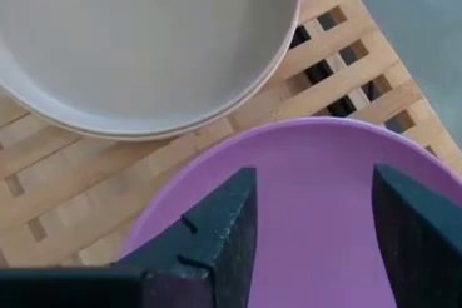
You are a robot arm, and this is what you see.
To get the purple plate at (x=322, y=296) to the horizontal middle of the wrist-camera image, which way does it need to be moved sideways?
Left.

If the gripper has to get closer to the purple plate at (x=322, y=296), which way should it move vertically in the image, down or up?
Down.

